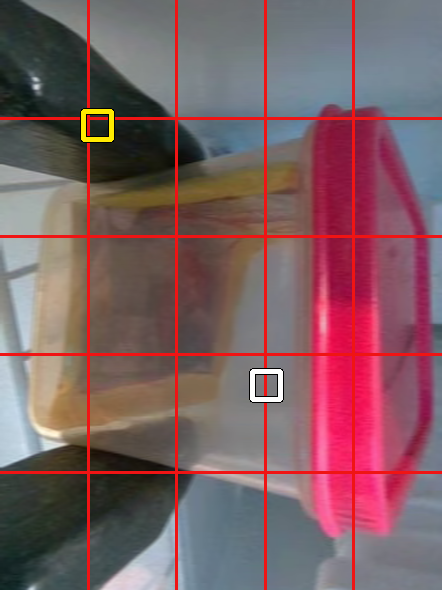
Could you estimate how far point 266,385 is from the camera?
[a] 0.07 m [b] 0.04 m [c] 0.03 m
a
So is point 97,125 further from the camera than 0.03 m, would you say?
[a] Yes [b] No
a
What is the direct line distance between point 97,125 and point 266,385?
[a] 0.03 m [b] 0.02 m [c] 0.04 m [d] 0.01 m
c
